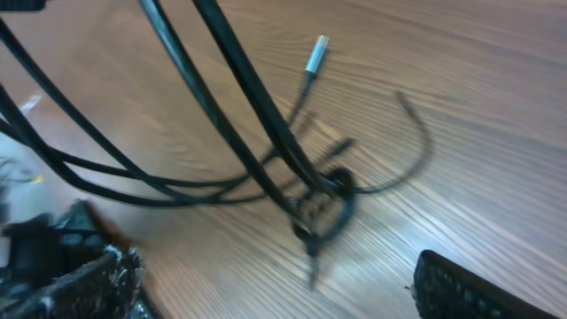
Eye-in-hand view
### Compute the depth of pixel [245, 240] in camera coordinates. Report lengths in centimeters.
41.1 centimeters

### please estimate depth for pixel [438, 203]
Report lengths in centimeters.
34.2 centimeters

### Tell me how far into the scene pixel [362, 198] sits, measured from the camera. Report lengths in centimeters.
37.5 centimeters

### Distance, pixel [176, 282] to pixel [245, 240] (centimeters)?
12.6 centimeters

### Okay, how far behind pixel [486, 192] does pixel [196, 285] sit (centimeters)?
8.5 centimeters

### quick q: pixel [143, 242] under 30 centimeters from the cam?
no

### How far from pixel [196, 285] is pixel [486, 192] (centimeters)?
39.8 centimeters

